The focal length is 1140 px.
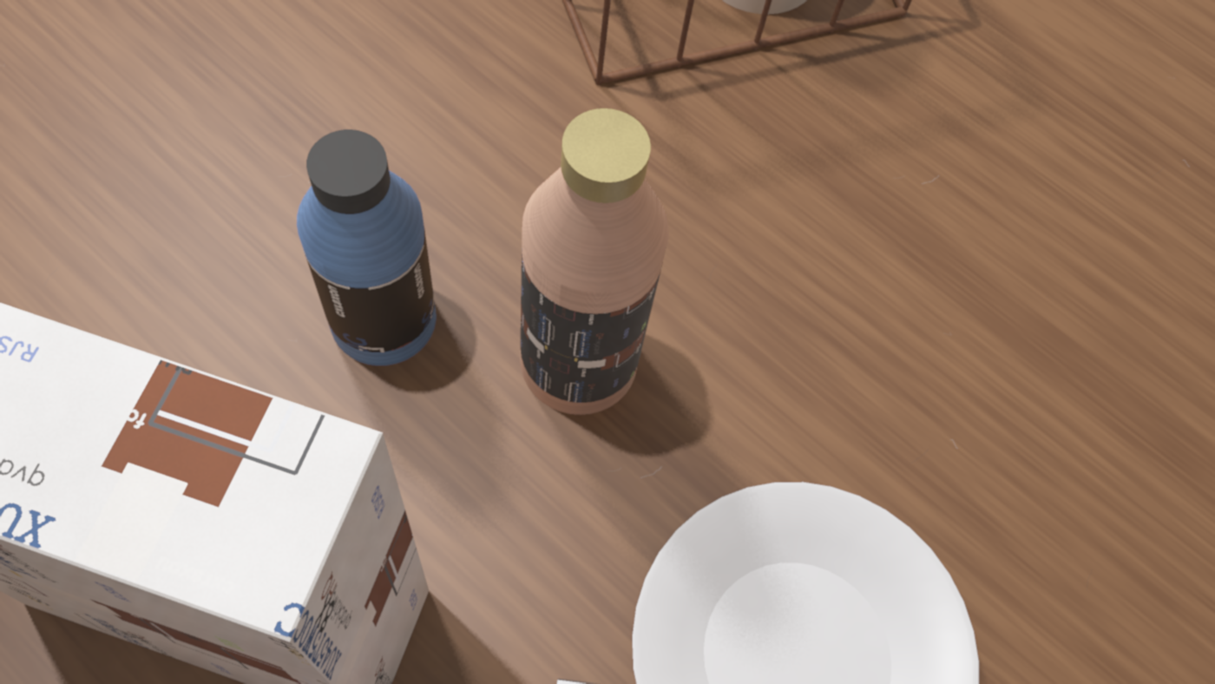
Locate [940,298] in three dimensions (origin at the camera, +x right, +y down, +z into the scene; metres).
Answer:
(0.169, -0.022, 0.576)

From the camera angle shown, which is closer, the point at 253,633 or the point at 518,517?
the point at 253,633

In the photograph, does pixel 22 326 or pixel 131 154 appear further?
pixel 131 154

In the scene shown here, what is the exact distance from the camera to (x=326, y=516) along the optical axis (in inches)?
12.05

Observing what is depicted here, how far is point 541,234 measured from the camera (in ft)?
1.371

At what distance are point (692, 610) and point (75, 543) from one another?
0.269 m

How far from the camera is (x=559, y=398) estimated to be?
52.1 centimetres

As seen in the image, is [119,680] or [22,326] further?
[119,680]

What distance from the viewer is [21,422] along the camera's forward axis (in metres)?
0.311

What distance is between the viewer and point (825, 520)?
1.662 feet

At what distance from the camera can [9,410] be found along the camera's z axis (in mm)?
312

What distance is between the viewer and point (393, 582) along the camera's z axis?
407mm

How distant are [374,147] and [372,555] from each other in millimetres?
161

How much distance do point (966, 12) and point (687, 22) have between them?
180mm

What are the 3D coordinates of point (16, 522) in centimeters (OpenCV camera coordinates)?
(-15.5, 4.8, 29.9)

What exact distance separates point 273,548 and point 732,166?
36.7 centimetres

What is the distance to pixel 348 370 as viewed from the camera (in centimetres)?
53.5

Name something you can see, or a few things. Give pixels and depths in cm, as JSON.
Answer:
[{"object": "bottle", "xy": [366, 250], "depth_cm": 44.9}]
